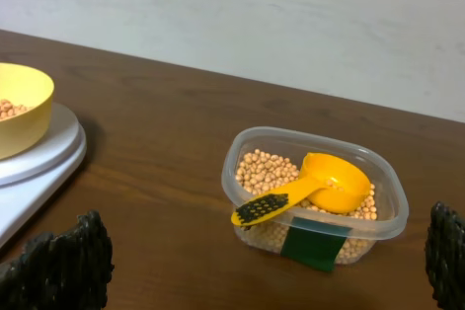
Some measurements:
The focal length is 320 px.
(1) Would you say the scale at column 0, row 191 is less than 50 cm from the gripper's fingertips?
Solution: yes
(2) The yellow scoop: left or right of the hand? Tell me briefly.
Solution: Right!
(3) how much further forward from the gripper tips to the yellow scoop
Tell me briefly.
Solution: Something like 14.6 cm.
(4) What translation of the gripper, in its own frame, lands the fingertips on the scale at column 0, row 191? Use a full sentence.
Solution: The gripper should go 21.8 cm to the left, 8.4 cm down and 14.6 cm forward.
